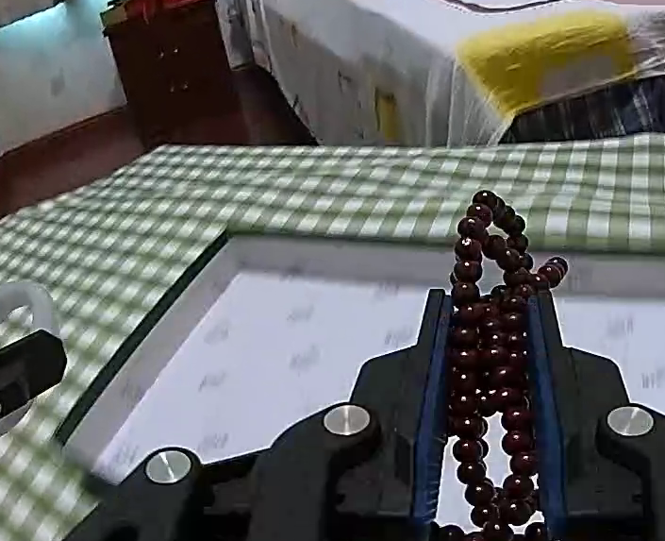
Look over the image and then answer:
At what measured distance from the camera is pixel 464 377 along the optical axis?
11.8 cm

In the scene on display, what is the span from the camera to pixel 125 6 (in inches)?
79.08

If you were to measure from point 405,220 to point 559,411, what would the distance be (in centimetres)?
37.4

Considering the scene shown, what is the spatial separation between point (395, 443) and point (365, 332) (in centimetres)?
27.8

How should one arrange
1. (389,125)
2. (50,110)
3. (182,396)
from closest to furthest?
(182,396) < (389,125) < (50,110)

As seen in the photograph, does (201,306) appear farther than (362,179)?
No

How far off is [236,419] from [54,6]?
95.02 inches

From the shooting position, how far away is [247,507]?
75mm

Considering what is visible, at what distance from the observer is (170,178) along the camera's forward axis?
2.227 feet

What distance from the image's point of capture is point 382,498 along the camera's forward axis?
0.073m

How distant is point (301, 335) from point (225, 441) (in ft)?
0.289

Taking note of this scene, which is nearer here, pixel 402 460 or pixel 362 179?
pixel 402 460

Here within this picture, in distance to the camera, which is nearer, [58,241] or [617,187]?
[617,187]

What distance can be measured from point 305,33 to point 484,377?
117.3cm

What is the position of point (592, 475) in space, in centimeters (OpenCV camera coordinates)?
(3.2, 2.8, 6.8)

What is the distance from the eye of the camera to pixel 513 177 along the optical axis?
0.481 m

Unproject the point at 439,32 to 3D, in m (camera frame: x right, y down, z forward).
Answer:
(0.116, -0.271, 0.616)

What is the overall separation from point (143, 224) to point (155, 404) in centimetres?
24.6

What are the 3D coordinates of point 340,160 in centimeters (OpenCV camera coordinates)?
(0.8, -11.2, 59.5)

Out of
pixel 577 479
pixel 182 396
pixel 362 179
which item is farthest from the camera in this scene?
pixel 362 179

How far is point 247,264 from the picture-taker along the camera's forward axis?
1.447 ft

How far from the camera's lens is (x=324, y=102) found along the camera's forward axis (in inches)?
46.20

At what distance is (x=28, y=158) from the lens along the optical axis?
2473 mm
